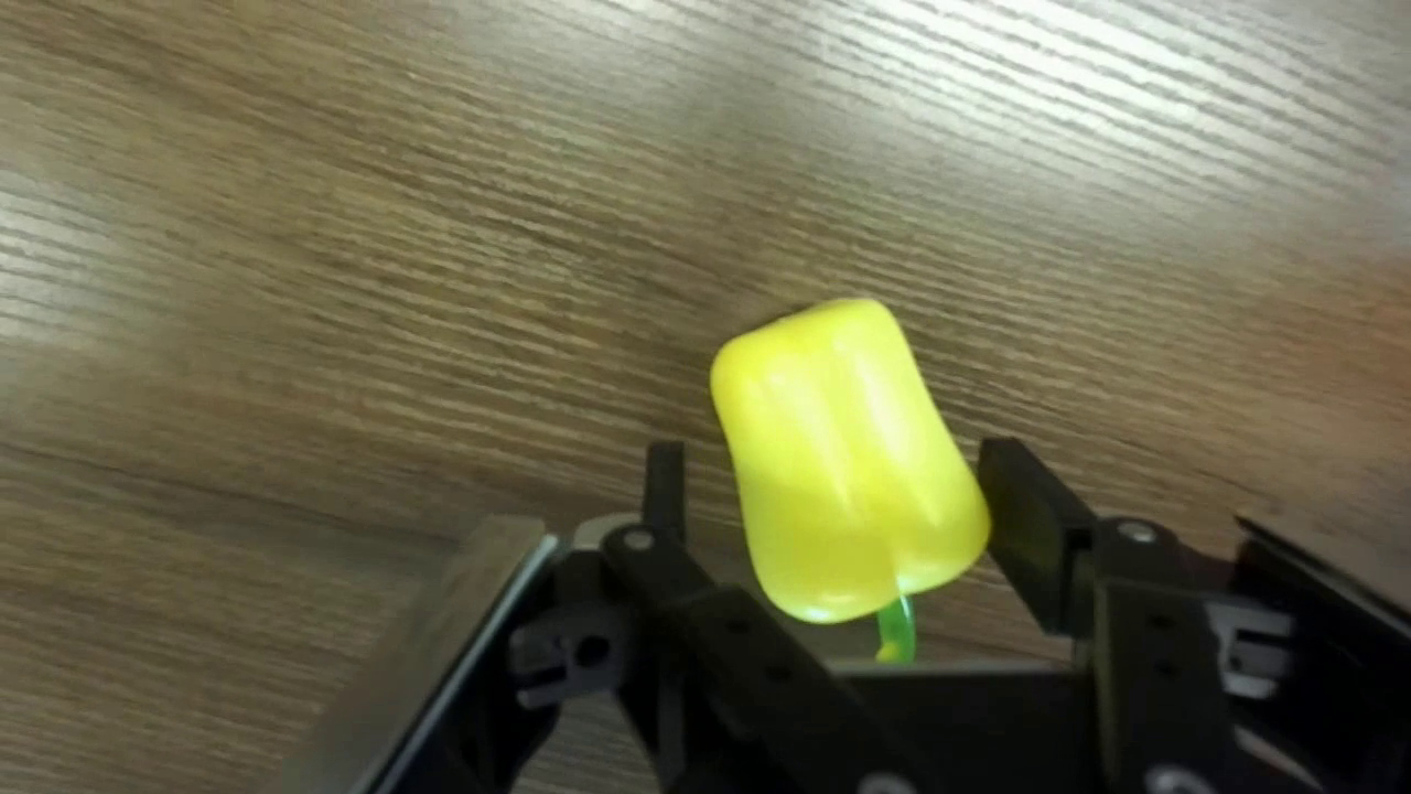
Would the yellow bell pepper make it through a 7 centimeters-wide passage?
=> yes
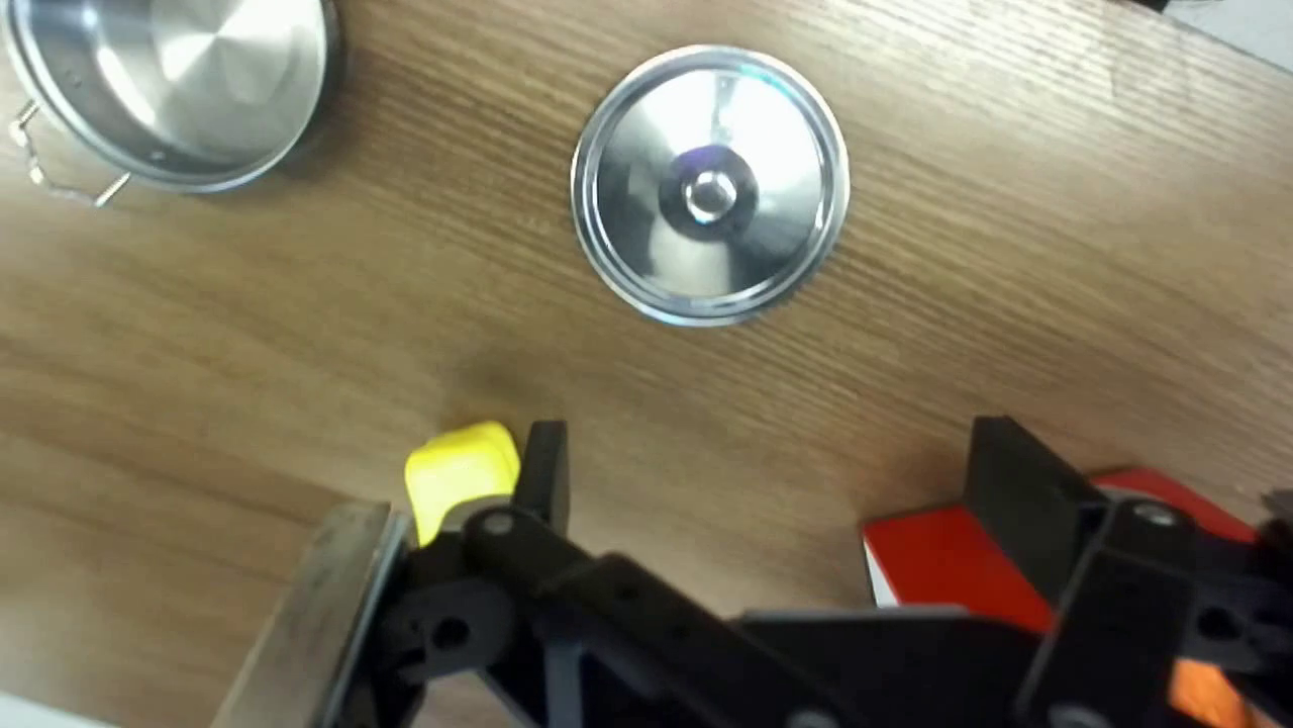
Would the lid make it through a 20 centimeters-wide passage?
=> yes
